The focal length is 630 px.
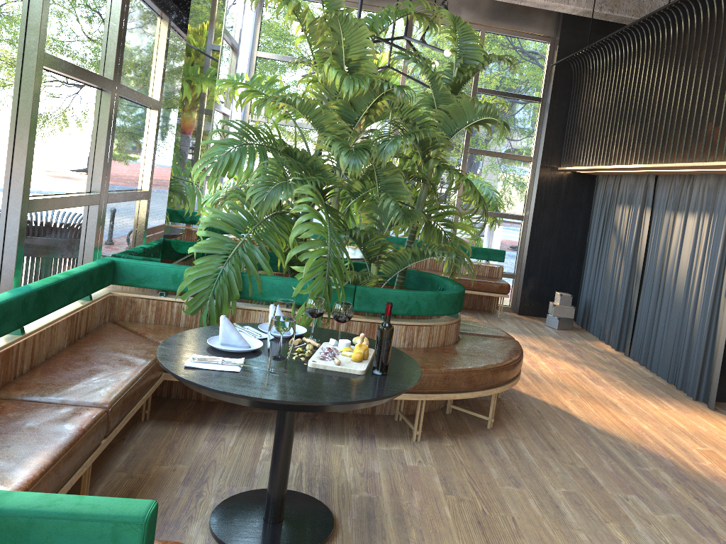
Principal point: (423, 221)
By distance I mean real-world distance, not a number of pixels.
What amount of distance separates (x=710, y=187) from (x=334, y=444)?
4.12 metres

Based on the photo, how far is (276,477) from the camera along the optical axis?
8.82 feet

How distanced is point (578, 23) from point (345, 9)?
4.57 meters

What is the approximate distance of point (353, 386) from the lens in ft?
7.89

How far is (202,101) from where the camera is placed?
4.59m

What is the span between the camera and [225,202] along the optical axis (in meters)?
4.12

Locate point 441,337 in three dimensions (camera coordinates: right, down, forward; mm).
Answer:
(128, 801, 4351)

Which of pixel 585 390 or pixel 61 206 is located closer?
pixel 61 206

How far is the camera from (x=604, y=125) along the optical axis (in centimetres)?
724

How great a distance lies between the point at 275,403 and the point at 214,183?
7.25ft

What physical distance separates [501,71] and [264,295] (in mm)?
5558

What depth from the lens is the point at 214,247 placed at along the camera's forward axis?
3.86 metres

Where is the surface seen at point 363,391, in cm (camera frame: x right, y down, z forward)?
(-22, 64, 236)

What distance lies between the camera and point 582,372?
236 inches

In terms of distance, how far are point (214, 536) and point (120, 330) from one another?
158 cm

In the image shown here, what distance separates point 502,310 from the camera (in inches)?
321

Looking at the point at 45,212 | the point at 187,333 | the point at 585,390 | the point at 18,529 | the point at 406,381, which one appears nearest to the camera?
the point at 18,529

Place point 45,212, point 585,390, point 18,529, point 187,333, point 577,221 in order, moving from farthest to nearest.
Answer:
point 577,221
point 585,390
point 45,212
point 187,333
point 18,529

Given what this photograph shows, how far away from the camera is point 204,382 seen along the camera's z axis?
2.22 m

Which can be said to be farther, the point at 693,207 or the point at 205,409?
the point at 693,207

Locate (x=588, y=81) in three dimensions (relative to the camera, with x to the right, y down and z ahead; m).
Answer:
(2.07, -1.76, 7.91)

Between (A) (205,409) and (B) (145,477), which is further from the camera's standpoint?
(A) (205,409)

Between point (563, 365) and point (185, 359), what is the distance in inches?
176
